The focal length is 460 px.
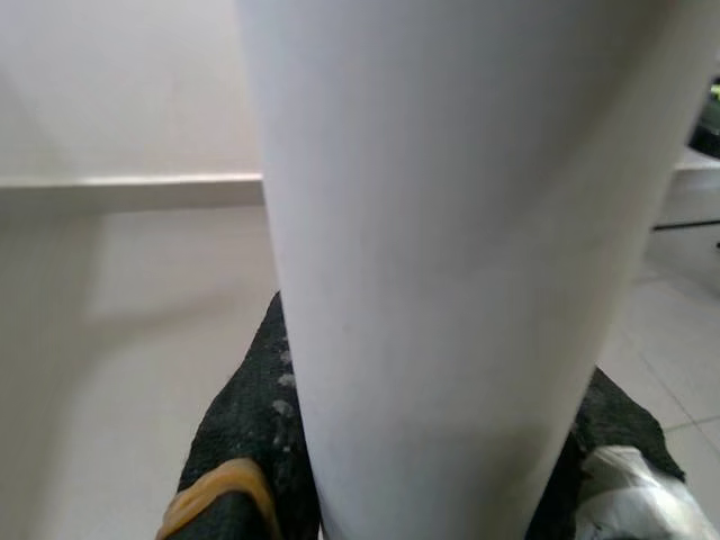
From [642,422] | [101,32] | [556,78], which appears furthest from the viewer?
[101,32]

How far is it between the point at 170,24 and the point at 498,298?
0.93 meters

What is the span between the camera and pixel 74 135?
875 millimetres

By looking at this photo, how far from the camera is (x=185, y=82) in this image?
2.808ft

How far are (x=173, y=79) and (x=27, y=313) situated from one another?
1.645 ft

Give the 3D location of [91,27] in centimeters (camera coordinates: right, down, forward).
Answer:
(-46.2, -41.6, 77.5)

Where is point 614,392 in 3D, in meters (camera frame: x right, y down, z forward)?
(0.041, 0.020, 0.072)

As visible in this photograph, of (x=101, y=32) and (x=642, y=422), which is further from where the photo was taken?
(x=101, y=32)

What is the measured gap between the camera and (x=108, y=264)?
2.918ft

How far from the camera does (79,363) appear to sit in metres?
0.76

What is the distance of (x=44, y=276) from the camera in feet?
2.81

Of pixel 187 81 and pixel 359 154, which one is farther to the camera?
pixel 187 81

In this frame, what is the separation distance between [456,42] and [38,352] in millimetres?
931

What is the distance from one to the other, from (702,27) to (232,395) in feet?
0.22

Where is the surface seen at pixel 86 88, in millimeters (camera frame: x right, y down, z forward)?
(-503, -332, 827)

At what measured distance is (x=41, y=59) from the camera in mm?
788

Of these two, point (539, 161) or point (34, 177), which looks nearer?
point (539, 161)

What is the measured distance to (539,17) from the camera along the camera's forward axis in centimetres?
4.0

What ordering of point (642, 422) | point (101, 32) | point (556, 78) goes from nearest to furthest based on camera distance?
1. point (556, 78)
2. point (642, 422)
3. point (101, 32)

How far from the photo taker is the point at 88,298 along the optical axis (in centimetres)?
83.6

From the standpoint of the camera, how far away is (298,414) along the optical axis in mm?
61

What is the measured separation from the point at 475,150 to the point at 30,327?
0.96 metres

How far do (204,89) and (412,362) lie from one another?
943mm
